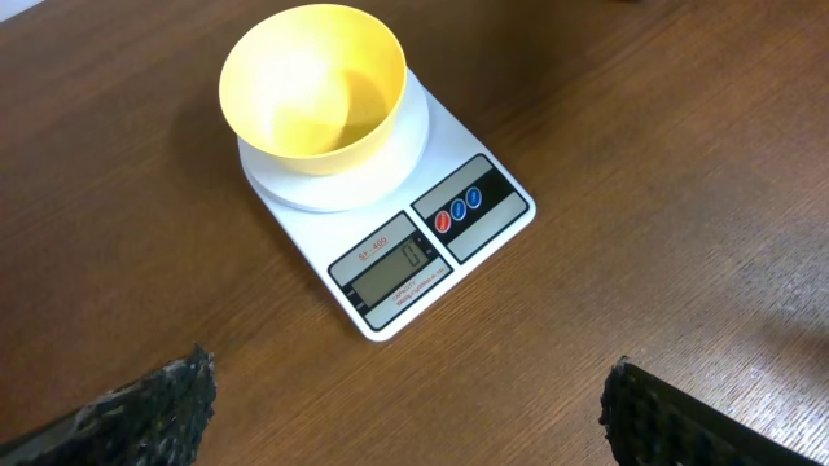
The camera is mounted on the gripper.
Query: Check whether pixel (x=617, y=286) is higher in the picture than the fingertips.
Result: Yes.
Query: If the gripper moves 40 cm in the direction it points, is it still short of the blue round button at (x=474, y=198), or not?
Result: No.
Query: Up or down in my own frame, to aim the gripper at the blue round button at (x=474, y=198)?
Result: Down.
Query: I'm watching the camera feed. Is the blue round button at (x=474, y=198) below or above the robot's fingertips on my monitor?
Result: Above.
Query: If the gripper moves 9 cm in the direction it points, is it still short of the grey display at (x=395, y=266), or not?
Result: Yes.
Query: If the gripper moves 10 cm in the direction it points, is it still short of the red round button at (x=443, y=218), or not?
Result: Yes.
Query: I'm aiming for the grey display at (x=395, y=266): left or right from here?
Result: Left.
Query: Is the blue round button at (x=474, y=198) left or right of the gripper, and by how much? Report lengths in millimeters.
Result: 43 mm right.
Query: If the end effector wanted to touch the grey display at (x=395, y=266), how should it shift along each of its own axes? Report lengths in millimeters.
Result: 13 mm left / 75 mm down / 179 mm forward.
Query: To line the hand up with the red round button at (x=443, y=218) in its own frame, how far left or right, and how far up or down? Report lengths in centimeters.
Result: 2.0 cm right / 4.9 cm down.
